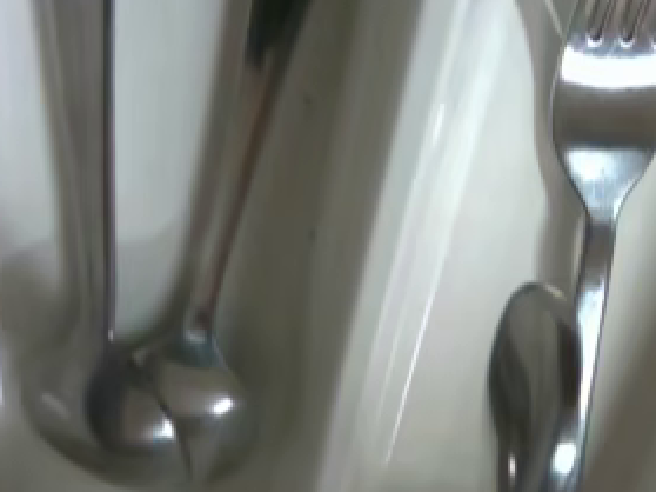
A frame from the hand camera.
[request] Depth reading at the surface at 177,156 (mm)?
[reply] 178 mm
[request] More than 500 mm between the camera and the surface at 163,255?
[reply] no
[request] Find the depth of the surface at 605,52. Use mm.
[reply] 155 mm
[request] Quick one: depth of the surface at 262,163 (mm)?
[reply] 176 mm
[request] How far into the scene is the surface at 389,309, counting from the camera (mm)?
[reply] 187 mm
